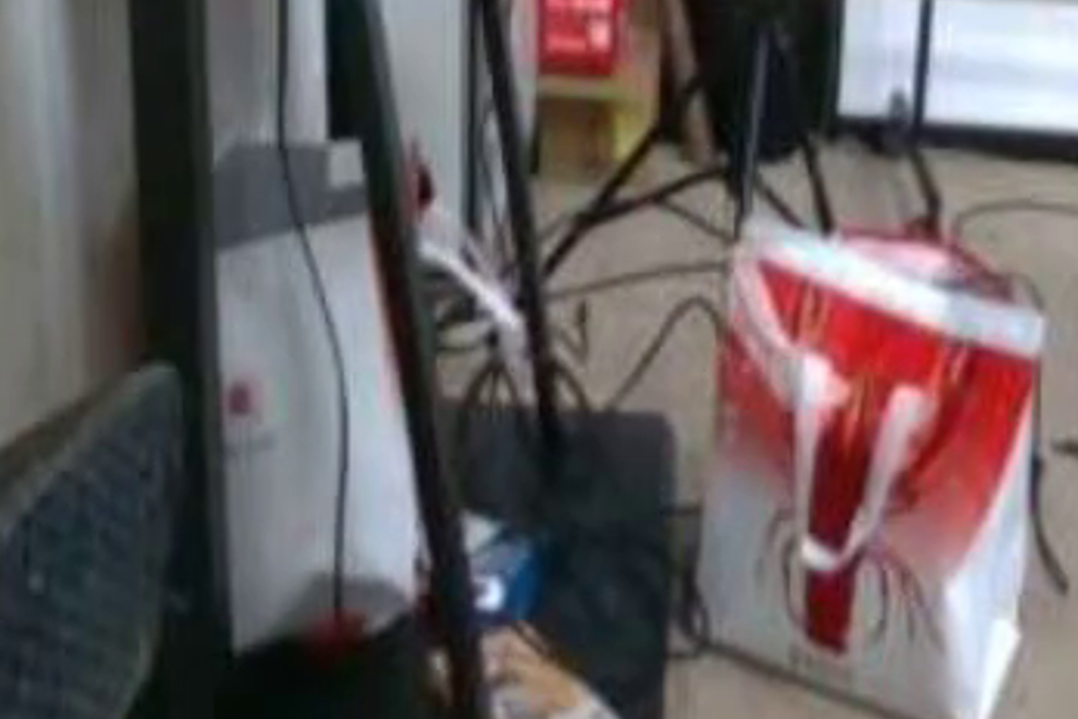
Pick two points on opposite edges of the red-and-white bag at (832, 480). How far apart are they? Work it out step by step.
Physical size ≈ 29.1 cm
Opposite edges: (711, 468), (1029, 500)
Size in pixels = sqrt((1029 - 711)^2 + (500 - 468)^2) = 320 px
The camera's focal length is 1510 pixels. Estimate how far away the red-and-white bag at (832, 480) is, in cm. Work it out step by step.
Depth = focal length * physical size / size in pixels = 1510 * 29.1 / 320 = 137.3 cm
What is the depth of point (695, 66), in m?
2.87
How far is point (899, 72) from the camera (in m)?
2.97
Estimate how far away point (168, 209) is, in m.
1.00
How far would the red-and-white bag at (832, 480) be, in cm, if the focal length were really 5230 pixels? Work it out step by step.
Depth = focal length * physical size / size in pixels = 5230 * 29.1 / 320 = 475.6 cm
